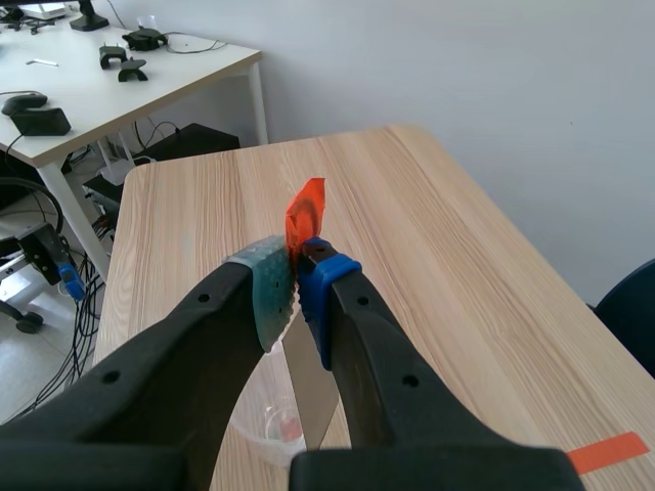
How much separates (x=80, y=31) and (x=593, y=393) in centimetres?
172.1

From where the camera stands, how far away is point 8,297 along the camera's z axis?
1339 millimetres

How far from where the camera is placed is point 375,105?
1.107 metres

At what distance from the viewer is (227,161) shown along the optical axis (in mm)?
763

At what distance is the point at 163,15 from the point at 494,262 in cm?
135.8

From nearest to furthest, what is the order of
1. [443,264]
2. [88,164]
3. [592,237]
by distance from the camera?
[443,264]
[592,237]
[88,164]

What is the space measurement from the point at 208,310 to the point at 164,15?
61.46 inches

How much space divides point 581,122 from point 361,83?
1.789ft

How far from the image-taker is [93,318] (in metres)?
1.310

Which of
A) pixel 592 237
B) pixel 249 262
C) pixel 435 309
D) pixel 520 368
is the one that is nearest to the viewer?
pixel 249 262

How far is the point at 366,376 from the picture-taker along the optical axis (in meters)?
0.071

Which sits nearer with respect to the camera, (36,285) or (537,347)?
(537,347)

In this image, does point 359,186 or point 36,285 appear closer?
point 359,186

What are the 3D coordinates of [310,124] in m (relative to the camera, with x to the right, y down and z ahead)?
(-0.075, -0.383, 1.285)

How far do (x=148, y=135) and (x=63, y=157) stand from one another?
3.251 ft

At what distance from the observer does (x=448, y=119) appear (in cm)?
100.7

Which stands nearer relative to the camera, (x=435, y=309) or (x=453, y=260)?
(x=435, y=309)

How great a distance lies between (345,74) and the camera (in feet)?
3.604

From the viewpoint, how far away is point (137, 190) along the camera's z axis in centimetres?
69.7

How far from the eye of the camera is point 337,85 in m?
1.135

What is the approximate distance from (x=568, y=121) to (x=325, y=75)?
0.637 m

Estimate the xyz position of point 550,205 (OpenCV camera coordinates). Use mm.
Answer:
(537, -95, 988)

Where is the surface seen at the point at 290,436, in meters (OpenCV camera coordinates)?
(-0.044, 0.193, 0.398)
